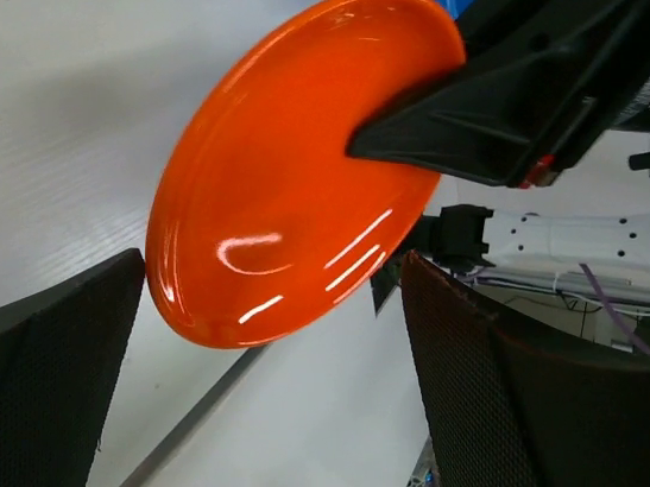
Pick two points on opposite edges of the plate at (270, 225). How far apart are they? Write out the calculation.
Physical size ≈ 14.1 cm
Opposite edges: (172, 327), (439, 6)
Apparent size = sqrt((439 - 172)^2 + (327 - 6)^2) = 418 px
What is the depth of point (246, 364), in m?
0.454
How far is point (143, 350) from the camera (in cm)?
35.8
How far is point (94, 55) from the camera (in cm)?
31.3
